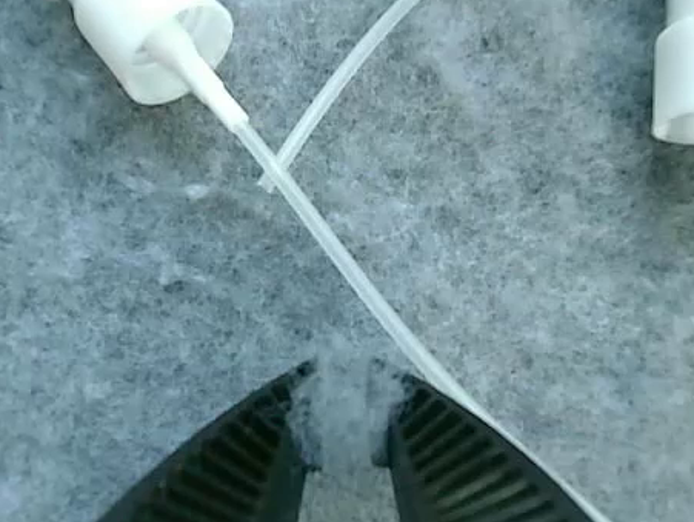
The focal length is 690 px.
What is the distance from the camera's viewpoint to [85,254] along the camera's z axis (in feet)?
0.451

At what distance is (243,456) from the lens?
10.5cm

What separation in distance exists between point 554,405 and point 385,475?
1.34 inches

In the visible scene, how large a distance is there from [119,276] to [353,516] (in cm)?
6.4

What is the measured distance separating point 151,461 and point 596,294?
3.54 inches

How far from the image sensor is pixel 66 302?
5.40 inches

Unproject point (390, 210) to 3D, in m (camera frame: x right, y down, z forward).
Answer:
(0.008, -0.010, 0.132)

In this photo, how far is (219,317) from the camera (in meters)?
0.134

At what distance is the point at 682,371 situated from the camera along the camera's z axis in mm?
125

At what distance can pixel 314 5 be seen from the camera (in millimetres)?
135

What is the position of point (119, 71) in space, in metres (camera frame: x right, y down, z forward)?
(-0.040, -0.034, 0.126)

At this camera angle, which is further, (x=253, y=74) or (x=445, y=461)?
(x=253, y=74)

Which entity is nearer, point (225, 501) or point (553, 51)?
point (225, 501)

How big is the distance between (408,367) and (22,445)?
0.077 meters

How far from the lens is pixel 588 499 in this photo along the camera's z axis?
0.126m

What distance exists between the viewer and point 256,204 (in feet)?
0.441

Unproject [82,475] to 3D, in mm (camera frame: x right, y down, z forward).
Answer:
(-51, 41, 135)

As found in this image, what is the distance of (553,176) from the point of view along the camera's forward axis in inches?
5.09
